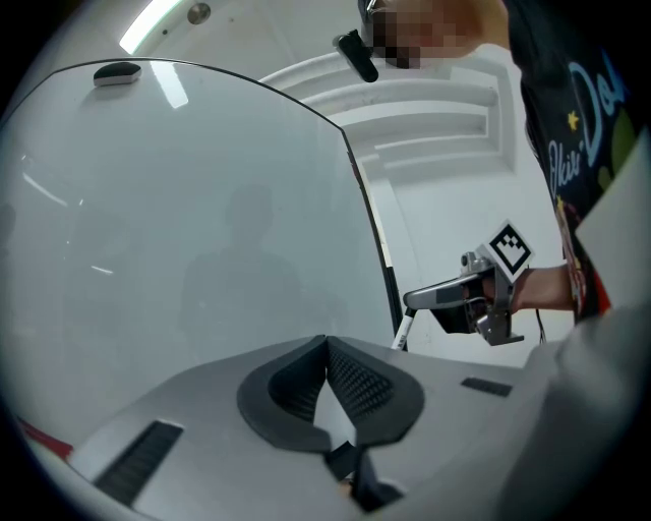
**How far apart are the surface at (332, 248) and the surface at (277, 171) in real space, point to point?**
About 17.2 cm.

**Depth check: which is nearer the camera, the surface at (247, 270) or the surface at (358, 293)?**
It looks like the surface at (247, 270) is nearer.

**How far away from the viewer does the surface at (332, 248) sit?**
The depth is 27.6 cm.

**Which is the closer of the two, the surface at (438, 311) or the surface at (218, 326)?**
The surface at (218, 326) is closest.

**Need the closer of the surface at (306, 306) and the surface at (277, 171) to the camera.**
Should be the surface at (306, 306).

